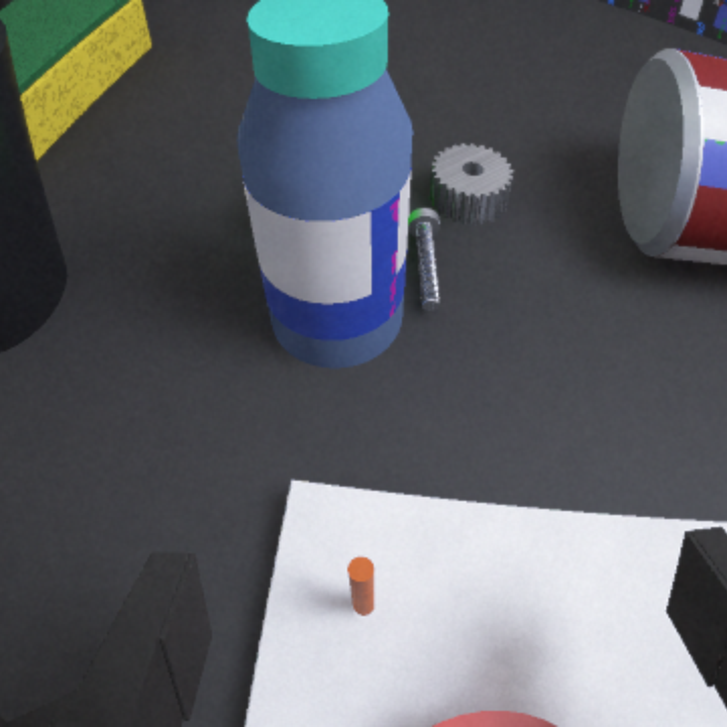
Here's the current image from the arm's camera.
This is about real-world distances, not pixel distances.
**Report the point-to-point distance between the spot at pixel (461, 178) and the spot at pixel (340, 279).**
0.09 meters

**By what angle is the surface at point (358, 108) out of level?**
68 deg

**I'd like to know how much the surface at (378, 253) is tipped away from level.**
90 deg

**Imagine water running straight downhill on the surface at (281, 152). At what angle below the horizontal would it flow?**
68 deg

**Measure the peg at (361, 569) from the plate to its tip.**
0.03 meters

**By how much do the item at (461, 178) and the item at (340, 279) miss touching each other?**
0.04 meters

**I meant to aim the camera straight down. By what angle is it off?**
33 deg

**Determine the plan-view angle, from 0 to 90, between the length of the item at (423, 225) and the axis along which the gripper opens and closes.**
90 deg

